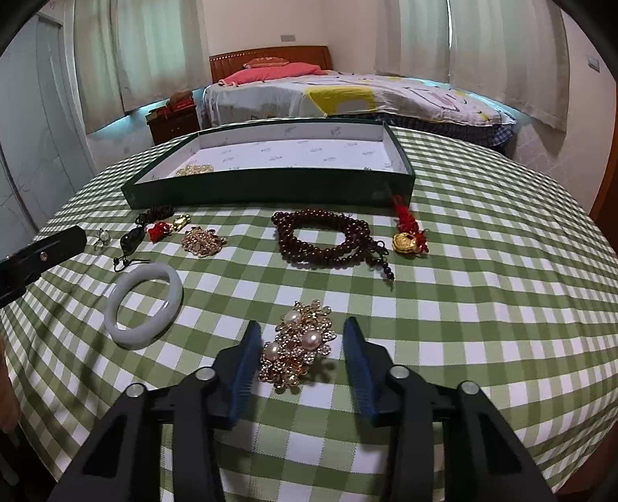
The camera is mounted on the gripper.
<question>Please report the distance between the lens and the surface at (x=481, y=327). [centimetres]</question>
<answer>11.7 cm</answer>
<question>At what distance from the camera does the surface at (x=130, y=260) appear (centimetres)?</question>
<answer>18.3 cm</answer>
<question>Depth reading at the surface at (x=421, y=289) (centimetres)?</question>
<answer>14.4 cm</answer>
